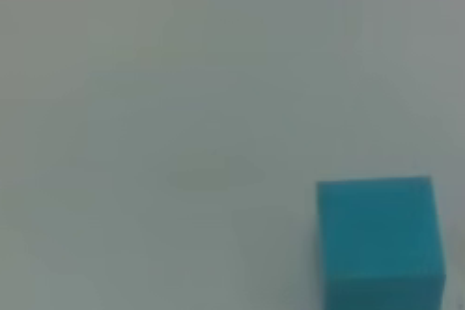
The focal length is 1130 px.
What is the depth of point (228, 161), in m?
0.44
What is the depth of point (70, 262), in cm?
41.6
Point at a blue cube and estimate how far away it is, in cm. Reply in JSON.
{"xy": [380, 225], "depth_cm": 37.0}
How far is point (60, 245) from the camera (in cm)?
42.1
